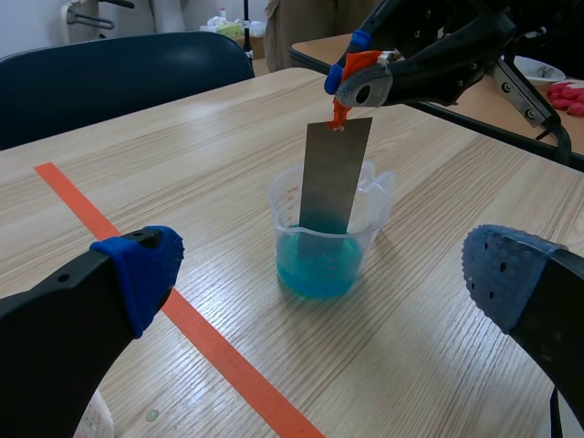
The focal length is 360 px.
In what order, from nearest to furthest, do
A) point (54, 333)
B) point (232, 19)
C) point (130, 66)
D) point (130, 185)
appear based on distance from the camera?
point (54, 333), point (130, 185), point (130, 66), point (232, 19)

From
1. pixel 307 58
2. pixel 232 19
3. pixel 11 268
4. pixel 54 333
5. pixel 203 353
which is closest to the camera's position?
pixel 54 333

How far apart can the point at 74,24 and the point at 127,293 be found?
2285mm

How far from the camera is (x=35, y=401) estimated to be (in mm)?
63

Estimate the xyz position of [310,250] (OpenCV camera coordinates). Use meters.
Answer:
(0.012, 0.018, 0.267)

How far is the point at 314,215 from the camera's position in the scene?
0.274m

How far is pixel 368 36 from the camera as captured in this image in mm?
196

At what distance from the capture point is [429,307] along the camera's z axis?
30.8 cm

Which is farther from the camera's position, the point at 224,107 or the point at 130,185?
the point at 224,107

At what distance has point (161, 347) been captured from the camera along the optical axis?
263 mm

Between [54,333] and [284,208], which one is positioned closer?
[54,333]

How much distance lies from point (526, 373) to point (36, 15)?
238.3 centimetres

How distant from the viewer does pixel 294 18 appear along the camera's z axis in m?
1.167

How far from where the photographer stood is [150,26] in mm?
2114

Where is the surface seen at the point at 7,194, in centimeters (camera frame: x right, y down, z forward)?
(-30.7, -3.4, 38.0)

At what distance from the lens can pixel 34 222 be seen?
0.352 metres

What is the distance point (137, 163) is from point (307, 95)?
1.098 ft

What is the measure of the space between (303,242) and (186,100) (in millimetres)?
430

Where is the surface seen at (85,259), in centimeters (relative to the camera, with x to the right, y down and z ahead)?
(-4.7, 0.7, 8.0)

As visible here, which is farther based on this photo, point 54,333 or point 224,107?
point 224,107

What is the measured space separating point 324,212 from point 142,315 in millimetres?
191

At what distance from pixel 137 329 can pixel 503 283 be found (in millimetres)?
92

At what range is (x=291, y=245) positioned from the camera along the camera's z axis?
275 millimetres
